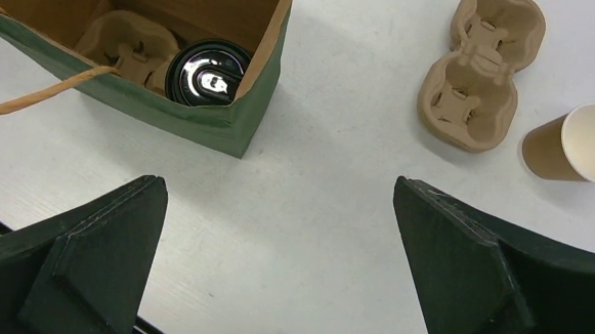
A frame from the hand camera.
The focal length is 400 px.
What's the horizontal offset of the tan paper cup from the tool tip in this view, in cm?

Right 30.6 cm

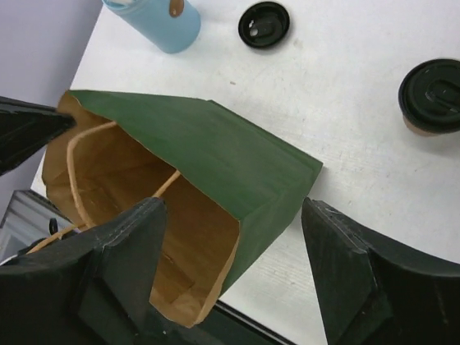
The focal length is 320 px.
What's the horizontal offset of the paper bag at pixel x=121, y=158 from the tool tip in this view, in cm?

Left 12.8 cm

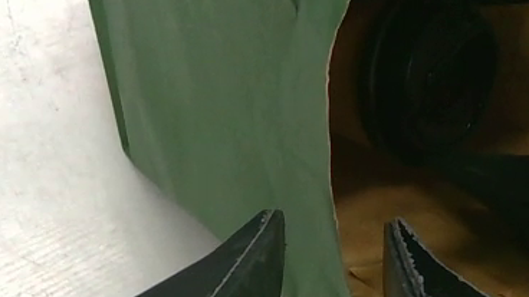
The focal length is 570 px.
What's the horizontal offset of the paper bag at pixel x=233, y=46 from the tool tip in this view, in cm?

Left 3.3 cm

